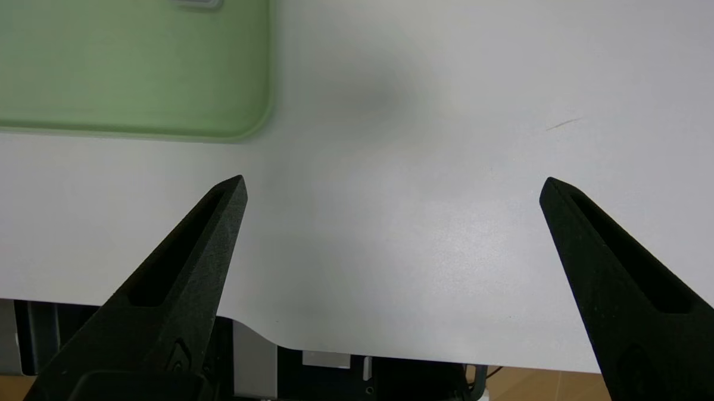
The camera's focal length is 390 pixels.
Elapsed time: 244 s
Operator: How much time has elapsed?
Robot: 244 s
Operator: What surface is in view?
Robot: A smooth white tabletop
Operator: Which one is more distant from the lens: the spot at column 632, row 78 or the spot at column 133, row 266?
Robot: The spot at column 133, row 266.
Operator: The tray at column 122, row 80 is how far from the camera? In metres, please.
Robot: Around 0.281 m.
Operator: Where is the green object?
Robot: The green object is on the white tabletop.
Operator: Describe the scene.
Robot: Two black gripper fingers reach in over a mostly bare white tabletop. A green, tray-like item with a rounded corner sits at the upper left, partly out of view. Dark equipment and a bit of tan floor show beyond the table's edge at the bottom.
